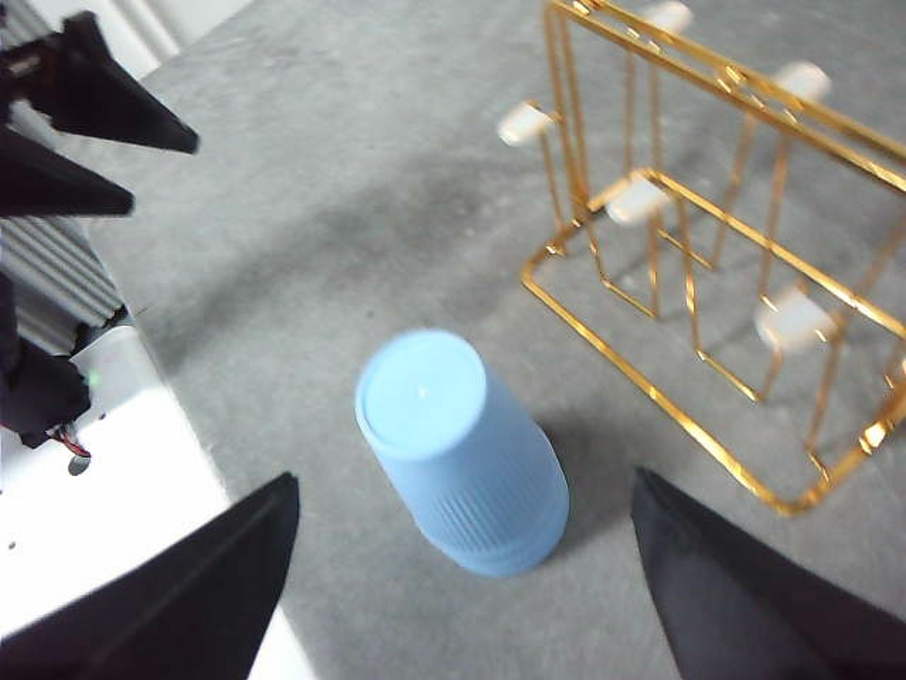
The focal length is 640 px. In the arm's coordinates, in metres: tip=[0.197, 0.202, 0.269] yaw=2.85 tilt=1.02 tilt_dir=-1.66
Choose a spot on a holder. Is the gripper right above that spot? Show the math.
Holder: at (708, 213)
Spot straight below the gripper: (614, 677)
Error right in the picture ≈ 0.101 m
Error up in the picture ≈ 0.280 m
Picture right, in the arm's axes = (cos(yaw), sin(yaw)) = (cos(2.85), sin(2.85)) = (-0.958, 0.287)
Picture up, in the arm's axes = (-sin(yaw), cos(yaw)) = (-0.287, -0.958)
Move = error right × picture right + error up × picture up = 0.101 × (-0.958, 0.287) + 0.280 × (-0.287, -0.958) = (-0.177, -0.239) m
Goal = tip + move = (0.197, 0.202) + (-0.177, -0.239) = (0.020, -0.037) m
Distance to move = √((-0.177)² + (-0.239)²) = 0.297 m
Lined up (within 0.02 m)? 0.297 ≥ 0.02, so no
